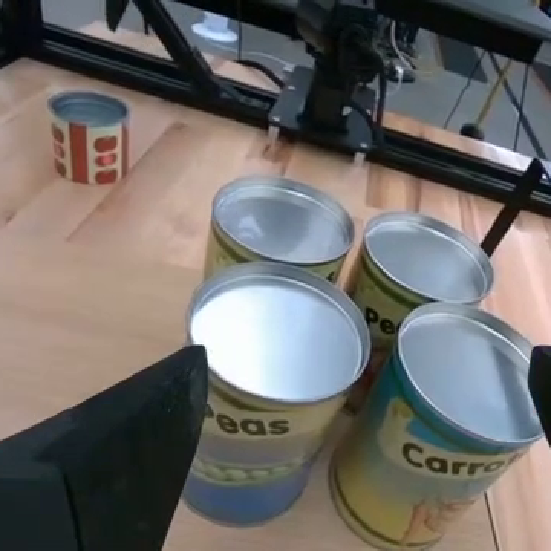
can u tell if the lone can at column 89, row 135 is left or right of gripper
The lone can at column 89, row 135? left.
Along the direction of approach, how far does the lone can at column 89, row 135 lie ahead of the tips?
32.7 cm more.
